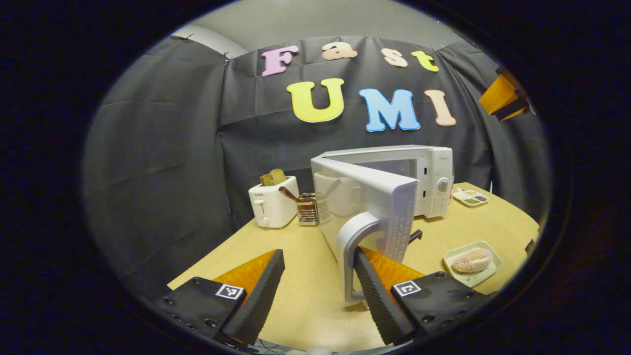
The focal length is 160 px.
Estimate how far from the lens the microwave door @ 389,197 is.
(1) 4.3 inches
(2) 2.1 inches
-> (1) 4.3 inches
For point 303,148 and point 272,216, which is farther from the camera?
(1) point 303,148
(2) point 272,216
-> (1) point 303,148
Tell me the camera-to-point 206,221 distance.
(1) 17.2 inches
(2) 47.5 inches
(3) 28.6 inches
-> (3) 28.6 inches
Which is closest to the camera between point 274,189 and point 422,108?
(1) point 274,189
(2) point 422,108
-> (1) point 274,189
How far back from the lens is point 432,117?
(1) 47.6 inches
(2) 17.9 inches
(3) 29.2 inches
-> (3) 29.2 inches
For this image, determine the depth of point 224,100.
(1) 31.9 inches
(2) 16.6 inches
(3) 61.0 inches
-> (1) 31.9 inches
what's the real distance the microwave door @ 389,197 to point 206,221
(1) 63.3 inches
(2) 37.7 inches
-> (2) 37.7 inches
